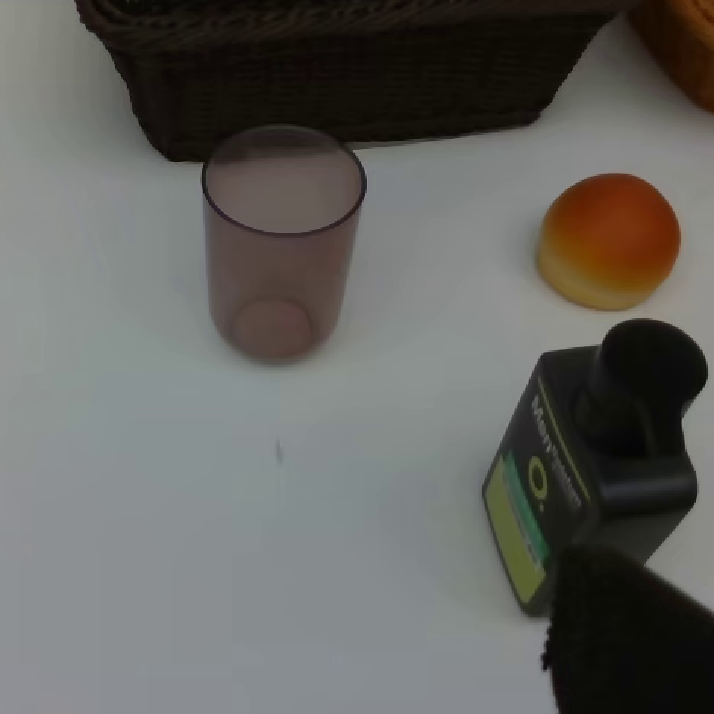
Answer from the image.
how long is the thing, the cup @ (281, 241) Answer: 10.7 centimeters
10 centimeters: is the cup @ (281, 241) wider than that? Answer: No
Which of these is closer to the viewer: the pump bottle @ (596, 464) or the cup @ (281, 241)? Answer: The pump bottle
